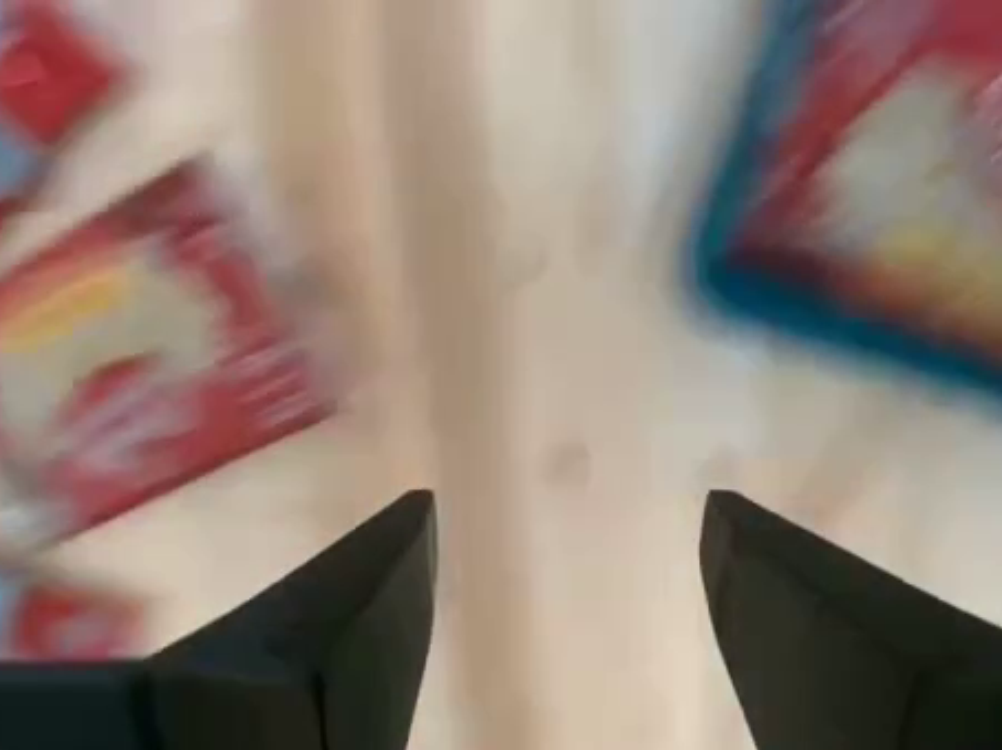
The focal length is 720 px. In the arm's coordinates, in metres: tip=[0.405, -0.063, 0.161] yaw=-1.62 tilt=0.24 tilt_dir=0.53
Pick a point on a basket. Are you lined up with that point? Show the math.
Basket: at (941, 197)
Where the gripper would land: (582, 382)
Offset right in the picture ≈ 0.117 m
Offset up in the picture ≈ 0.065 m
Picture right, in the arm's axes = (cos(yaw), sin(yaw)) = (cos(-1.62), sin(-1.62)) = (-0.049, -0.999)
Picture up, in the arm's axes = (-sin(yaw), cos(yaw)) = (0.999, -0.049)
Move = offset right * picture right + offset up * picture up = 0.117 * (-0.049, -0.999) + 0.065 * (0.999, -0.049) = (0.059, -0.120) m
Target = tip + move = (0.405, -0.063) + (0.059, -0.120) = (0.464, -0.183) m
Distance to move = sqrt(0.059^2 + (-0.120)^2) = 0.134 m
Lined up (within 0.02 m)? 0.134 >= 0.02, so no
